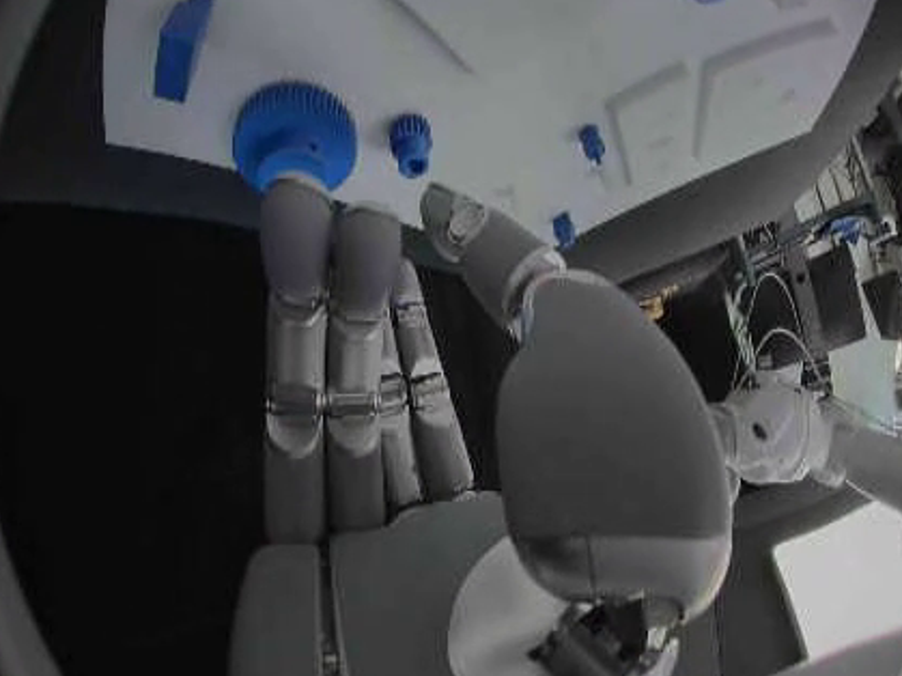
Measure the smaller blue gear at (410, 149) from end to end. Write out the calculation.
Real size ≈ 2.6 cm
Edge pixels: (410, 115), (410, 177)
Size in pixels = 177 - 115 = 62 px
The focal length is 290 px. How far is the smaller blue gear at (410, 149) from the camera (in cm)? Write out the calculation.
Depth = focal length * real size / size in pixels = 290 * 2.6 / 62 = 12.2 cm
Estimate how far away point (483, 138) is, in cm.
15.5
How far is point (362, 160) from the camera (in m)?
0.145
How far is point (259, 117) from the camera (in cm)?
8.7
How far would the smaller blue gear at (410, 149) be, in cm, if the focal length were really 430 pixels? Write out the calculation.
Depth = focal length * real size / size in pixels = 430 * 2.6 / 62 = 18.0 cm
